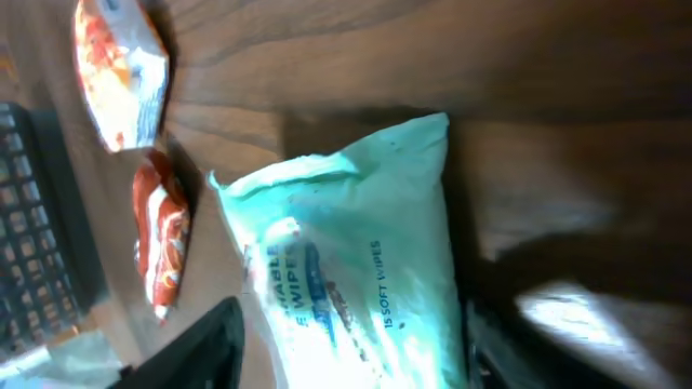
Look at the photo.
Were the wrist camera rolled upside down about its lens axis, would the red-orange foil snack bar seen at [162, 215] show up to the left or right of the pale green packet seen at [337, 215]?
Answer:
right
To correct an aim that landed on the red-orange foil snack bar when the pale green packet seen at [337, 215] was the target, which way in the image should it move, right or left?
Answer:
right
Would the pale green packet seen at [337, 215] need a longer hook than the red-orange foil snack bar to pull it in to the camera?
Answer:
no
